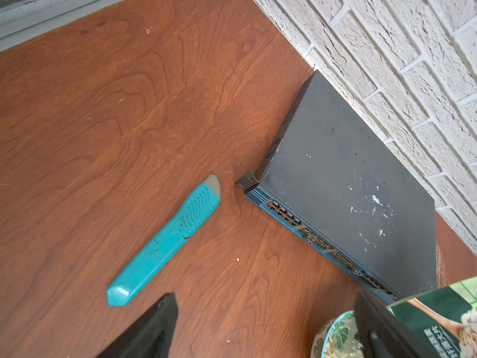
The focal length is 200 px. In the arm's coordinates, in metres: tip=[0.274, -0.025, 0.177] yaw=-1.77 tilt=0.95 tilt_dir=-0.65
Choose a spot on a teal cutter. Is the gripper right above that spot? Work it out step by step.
Teal cutter: pixel (203, 200)
Spot straight below the gripper: (191, 278)
Offset right in the image ~ 0.001 m
Offset up in the image ~ 0.083 m
Image right, in the arm's axes = (cos(yaw), sin(yaw)) = (cos(-1.77), sin(-1.77)) = (-0.198, -0.980)
Image up, in the arm's axes = (-sin(yaw), cos(yaw)) = (0.980, -0.198)
Move = offset right * image right + offset up * image up = 0.001 * (-0.198, -0.980) + 0.083 * (0.980, -0.198) = (0.081, -0.017) m
Goal = tip + move = (0.274, -0.025) + (0.081, -0.017) = (0.355, -0.042) m
Length of the move = sqrt(0.081**2 + (-0.017)**2) = 0.083 m
Lined up (within 0.02 m)? 0.083 >= 0.02, so no
